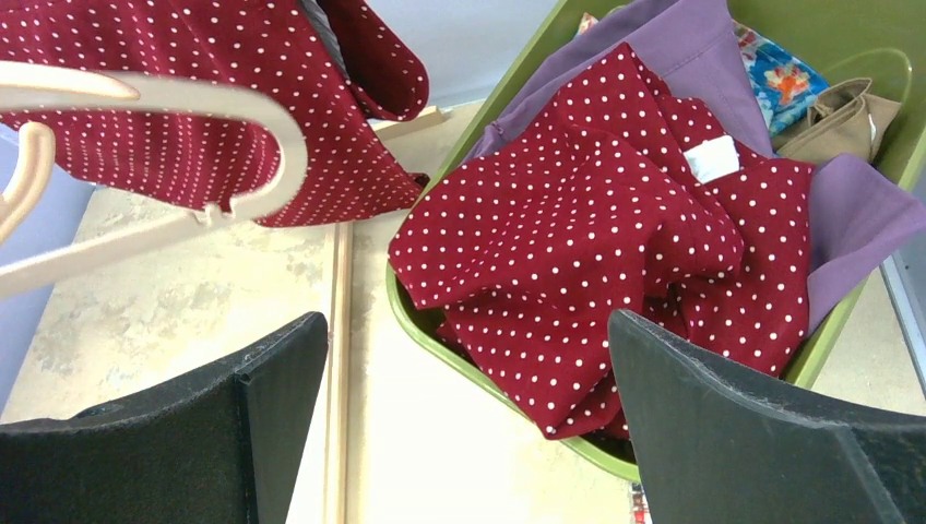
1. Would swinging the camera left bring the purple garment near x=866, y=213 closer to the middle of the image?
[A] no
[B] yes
[A] no
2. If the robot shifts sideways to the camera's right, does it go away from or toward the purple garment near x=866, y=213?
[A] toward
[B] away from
[A] toward
